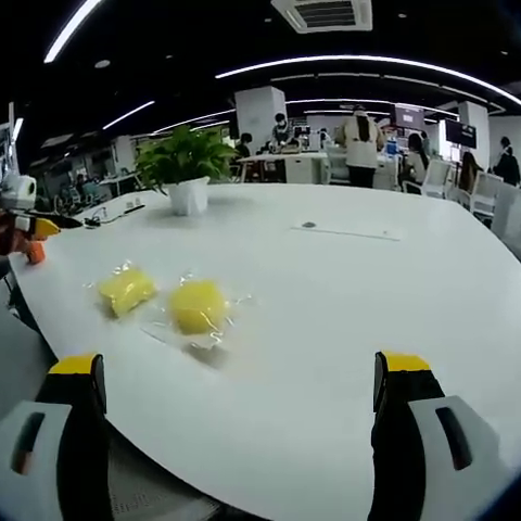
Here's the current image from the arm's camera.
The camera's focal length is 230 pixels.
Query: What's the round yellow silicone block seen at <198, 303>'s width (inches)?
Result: Roughly 3.1 in.
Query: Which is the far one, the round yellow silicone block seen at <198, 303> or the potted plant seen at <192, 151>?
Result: The potted plant.
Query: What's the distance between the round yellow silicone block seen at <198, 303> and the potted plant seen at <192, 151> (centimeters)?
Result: Roughly 59.4 cm.
